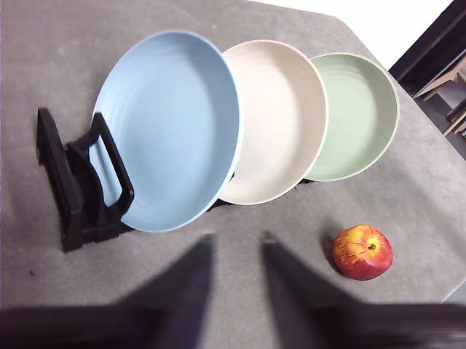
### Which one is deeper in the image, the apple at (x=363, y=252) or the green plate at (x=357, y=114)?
green plate

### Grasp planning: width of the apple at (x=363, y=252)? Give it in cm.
7.6

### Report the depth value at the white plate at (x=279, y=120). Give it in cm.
40.2

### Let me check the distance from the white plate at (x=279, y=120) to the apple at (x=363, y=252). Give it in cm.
20.4

